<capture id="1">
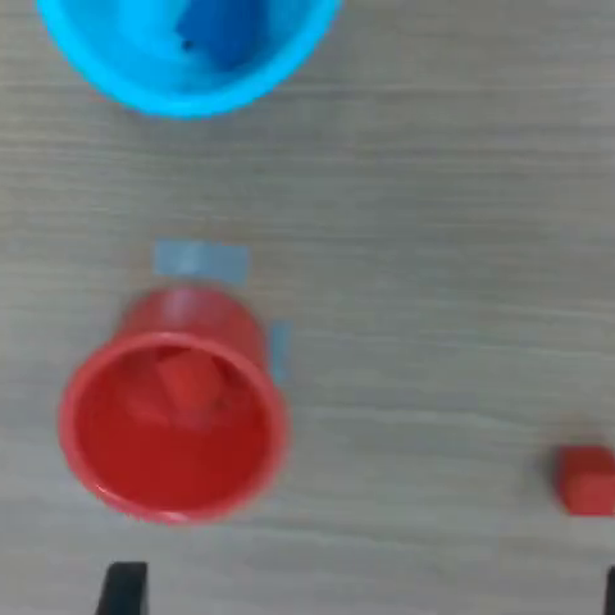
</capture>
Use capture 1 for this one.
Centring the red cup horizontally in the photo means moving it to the right.
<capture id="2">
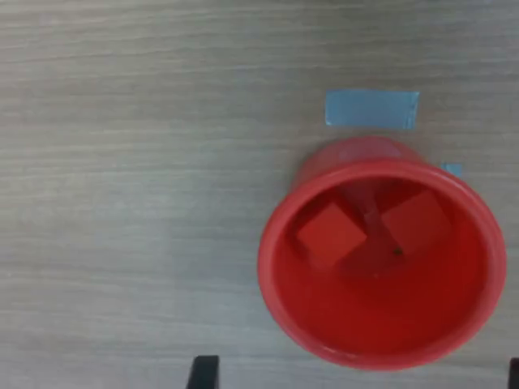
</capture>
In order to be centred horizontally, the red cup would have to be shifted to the left.
